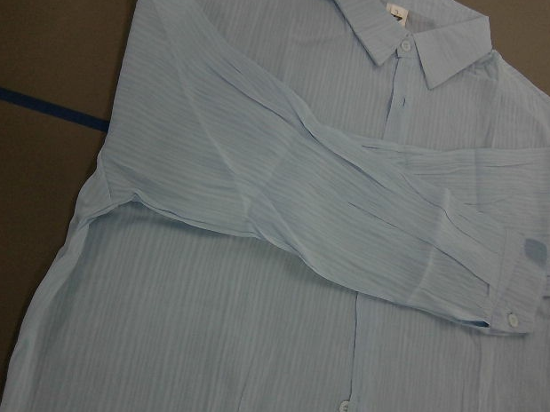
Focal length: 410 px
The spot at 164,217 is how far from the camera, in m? 0.340 meters.
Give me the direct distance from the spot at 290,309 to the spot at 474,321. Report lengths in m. 0.188 meters.
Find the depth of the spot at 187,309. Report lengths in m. 0.330 meters.
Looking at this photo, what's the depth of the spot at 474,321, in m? 0.399 meters.
